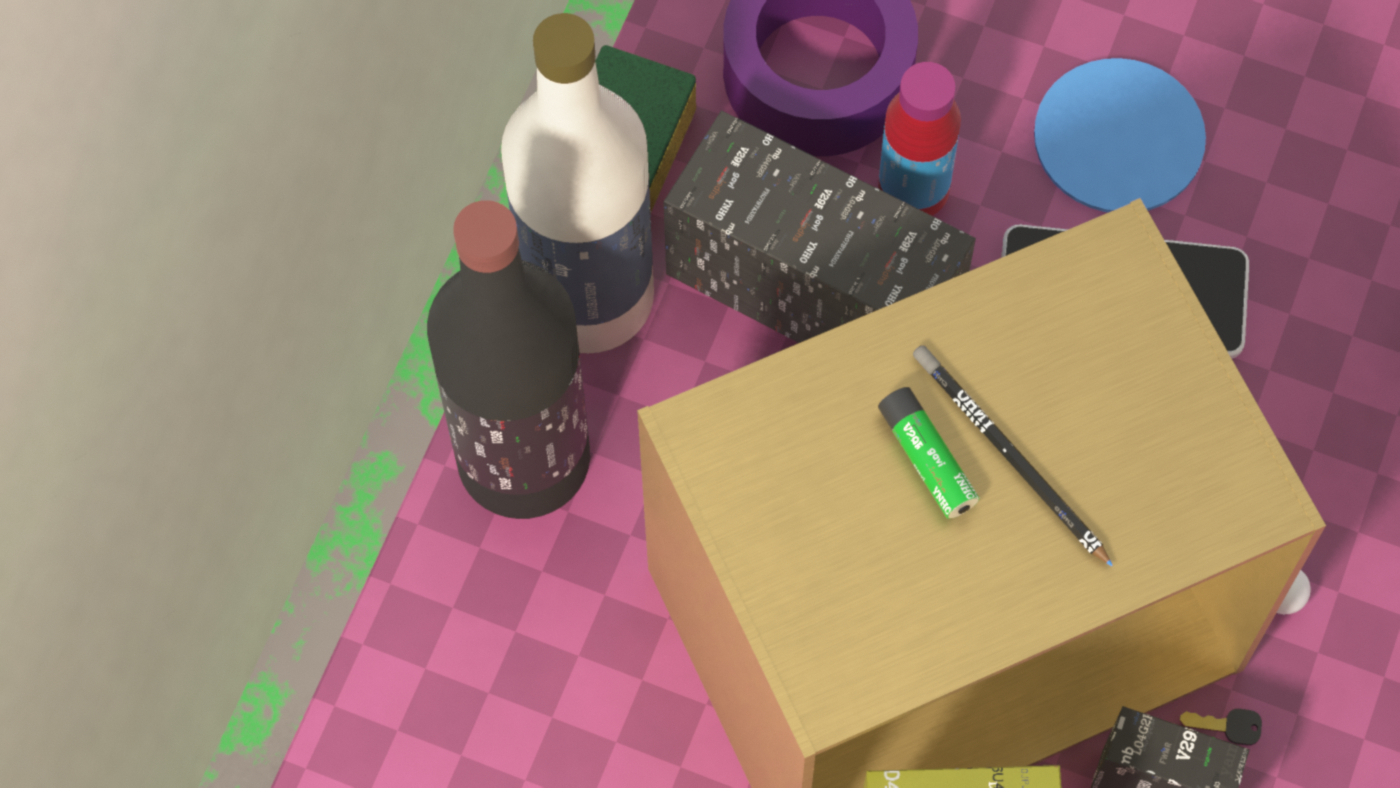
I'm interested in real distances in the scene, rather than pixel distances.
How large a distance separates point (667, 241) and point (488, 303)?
252mm

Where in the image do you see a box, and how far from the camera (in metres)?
(798, 235), 1.622 metres

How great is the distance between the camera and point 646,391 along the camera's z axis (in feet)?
5.56

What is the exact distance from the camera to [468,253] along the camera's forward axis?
4.581 ft

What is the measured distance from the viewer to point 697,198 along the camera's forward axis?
5.351 ft

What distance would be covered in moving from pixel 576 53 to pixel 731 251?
23.5 centimetres

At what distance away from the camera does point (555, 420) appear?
1552 mm

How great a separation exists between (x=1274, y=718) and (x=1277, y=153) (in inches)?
13.61

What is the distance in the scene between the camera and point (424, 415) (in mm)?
2394

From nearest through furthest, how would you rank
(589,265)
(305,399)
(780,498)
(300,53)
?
1. (780,498)
2. (589,265)
3. (300,53)
4. (305,399)

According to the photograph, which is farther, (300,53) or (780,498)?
(300,53)

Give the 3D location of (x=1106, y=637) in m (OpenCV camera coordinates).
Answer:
(0.224, 0.134, 1.632)

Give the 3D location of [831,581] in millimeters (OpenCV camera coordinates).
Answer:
(62, 89, 1400)

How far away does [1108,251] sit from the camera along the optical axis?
4.804 ft

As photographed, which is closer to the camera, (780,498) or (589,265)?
(780,498)

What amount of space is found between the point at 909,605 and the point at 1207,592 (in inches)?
11.13

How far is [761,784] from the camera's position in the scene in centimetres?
156.0

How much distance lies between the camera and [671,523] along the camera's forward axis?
148.2cm
